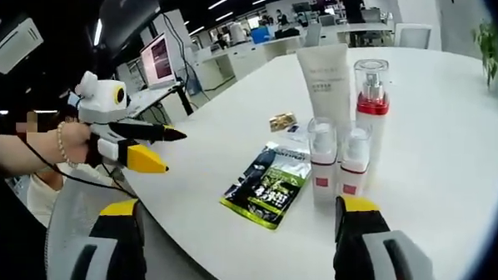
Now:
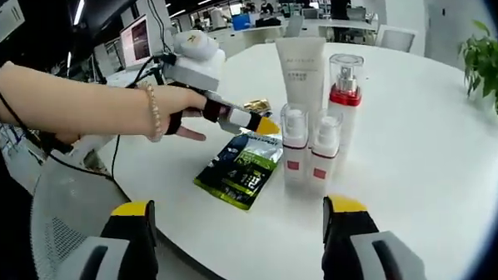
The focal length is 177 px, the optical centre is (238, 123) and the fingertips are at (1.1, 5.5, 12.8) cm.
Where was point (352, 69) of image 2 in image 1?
[378, 75]
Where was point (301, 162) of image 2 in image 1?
[329, 178]
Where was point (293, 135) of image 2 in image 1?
[321, 151]
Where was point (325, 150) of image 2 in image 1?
[355, 165]
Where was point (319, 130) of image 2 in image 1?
[348, 144]
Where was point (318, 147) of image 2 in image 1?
[348, 162]
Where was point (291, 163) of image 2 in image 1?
[319, 180]
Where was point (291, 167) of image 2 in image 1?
[319, 184]
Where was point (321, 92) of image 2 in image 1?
[347, 102]
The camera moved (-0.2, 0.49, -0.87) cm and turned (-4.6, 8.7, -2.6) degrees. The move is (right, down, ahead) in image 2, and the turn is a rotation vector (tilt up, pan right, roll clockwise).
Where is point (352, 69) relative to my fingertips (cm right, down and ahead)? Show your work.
Match in image 1: (378, 75)
Lens distortion: too large to triangulate
Depth by eye ≈ 15.1 cm
Right of the camera ≈ 12.0 cm
Down from the camera ≈ -5.7 cm
Offset = (right, down, depth) - fingertips = (12.0, -5.7, 15.1) - (1.1, 5.5, 12.8) = (10.9, -11.2, 2.3) cm
Is that point where the fingertips would close? no
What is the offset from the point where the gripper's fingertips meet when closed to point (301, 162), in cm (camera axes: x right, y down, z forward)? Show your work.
Match in image 1: (329, 178)
Lens distortion: too large to triangulate
Depth by eye ≈ 19.6 cm
Right of the camera ≈ 7.4 cm
Down from the camera ≈ 4.5 cm
Offset = (right, down, depth) - fingertips = (7.4, 4.5, 19.6) - (1.1, 5.5, 12.8) = (6.3, -1.0, 6.8) cm
Is that point where the fingertips would close? no
